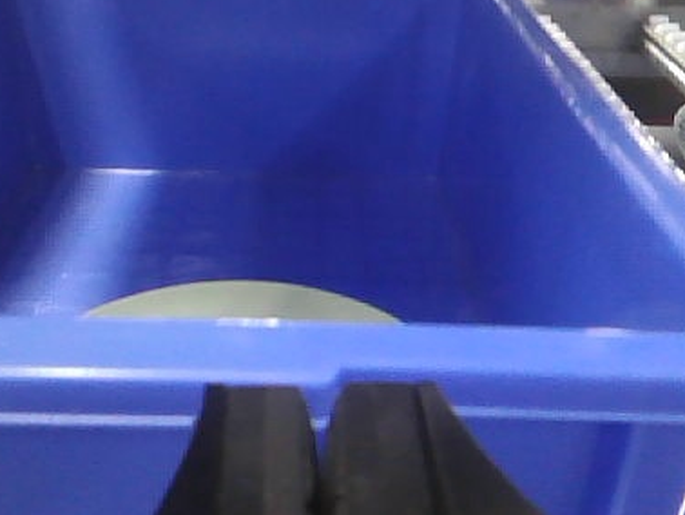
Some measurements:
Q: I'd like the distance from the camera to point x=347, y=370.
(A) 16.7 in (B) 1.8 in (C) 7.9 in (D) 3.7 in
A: C
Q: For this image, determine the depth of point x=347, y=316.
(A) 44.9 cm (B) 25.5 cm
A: A
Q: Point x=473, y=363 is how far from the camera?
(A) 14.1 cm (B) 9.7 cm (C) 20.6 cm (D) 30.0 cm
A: C
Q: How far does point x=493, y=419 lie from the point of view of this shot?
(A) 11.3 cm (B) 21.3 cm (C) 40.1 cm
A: B
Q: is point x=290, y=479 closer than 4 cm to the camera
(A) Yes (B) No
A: B
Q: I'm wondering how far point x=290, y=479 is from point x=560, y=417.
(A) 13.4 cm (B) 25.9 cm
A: A
